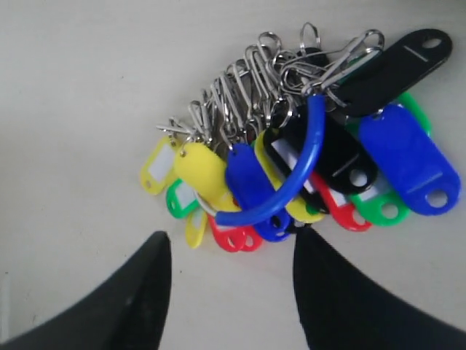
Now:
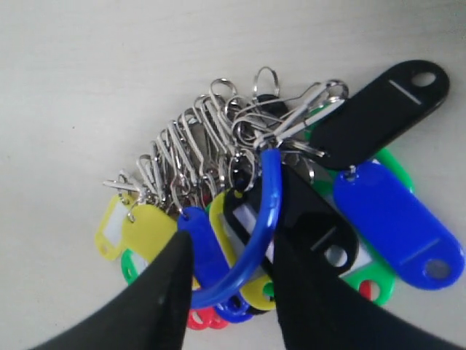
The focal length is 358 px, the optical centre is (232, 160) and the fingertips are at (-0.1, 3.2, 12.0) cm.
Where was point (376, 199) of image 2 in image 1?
[396, 137]
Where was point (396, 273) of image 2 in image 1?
[402, 201]
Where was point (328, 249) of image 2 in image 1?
[350, 172]
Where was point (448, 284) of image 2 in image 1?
[444, 211]
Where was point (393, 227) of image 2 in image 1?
[406, 162]
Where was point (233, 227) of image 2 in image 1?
[273, 158]
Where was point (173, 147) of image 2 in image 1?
[223, 94]
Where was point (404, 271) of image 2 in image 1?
[409, 199]
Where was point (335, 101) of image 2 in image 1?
[370, 52]
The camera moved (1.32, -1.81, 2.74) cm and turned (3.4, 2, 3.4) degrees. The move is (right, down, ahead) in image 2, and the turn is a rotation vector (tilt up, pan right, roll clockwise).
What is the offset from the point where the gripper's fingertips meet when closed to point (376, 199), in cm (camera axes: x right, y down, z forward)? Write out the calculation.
Match in image 1: (396, 137)
Lens distortion: small
Corrected for the turn = (396, 137) rotated by (-3.4, -2, -3.4) degrees = (380, 149)
Shift in y = 149 - 199 = -50 px
Pixels from centre = 149 - 160 = -11 px
Depth = (focal length × move down - pixels from centre × move ahead) / shift = (358 × (-1.81) - (-11) × 2.74) / (-50) = (-647.98 - (-30.14)) / (-50) = -617.84 / (-50) = 12.4 cm
Right of the camera = (x - centre x) × depth / focal length = (376 - 232) × 12.4 / 358 = 5.0 cm
Down from the camera = (y - centre y) × depth / focal length = (199 - 160) × 12.4 / 358 = 1.4 cm
From the fingertips = (right, down, depth) - fingertips = (5.0, 1.4, 12.4) - (-0.1, 3.2, 12.0) = (5.1, -1.8, 0.4) cm
Would closing now pinch that exact spot? maybe
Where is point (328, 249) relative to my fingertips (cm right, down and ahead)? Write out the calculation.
Match in image 1: (350, 172)
Lens distortion: small
Corrected for the turn = (350, 172) rotated by (-3.4, -2, -3.4) degrees = (338, 186)
Shift in y = 186 - 249 = -63 px
Pixels from centre = 186 - 160 = 26 px
Depth = (focal length × move down - pixels from centre × move ahead) / shift = (358 × (-1.81) - 26 × 2.74) / (-63) = (-647.98 - 71.24) / (-63) = -719.22 / (-63) = 11.4 cm
Right of the camera = (x - centre x) × depth / focal length = (328 - 232) × 11.4 / 358 = 3.1 cm
Down from the camera = (y - centre y) × depth / focal length = (249 - 160) × 11.4 / 358 = 2.8 cm
From the fingertips = (right, down, depth) - fingertips = (3.1, 2.8, 11.4) - (-0.1, 3.2, 12.0) = (3.2, -0.4, -0.6) cm
Would closing now pinch that exact spot? maybe
